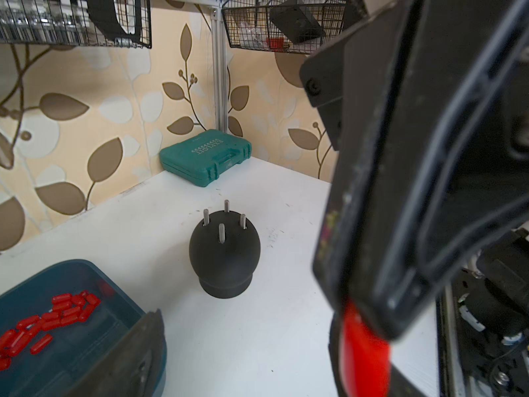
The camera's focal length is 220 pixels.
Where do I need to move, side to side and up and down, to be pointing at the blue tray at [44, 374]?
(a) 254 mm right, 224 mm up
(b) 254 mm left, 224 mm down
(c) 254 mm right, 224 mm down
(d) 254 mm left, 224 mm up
b

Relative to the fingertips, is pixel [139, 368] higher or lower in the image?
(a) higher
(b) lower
b

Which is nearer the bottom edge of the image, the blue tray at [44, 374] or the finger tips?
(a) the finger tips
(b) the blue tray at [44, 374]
b

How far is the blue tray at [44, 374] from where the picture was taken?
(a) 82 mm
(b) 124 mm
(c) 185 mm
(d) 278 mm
d

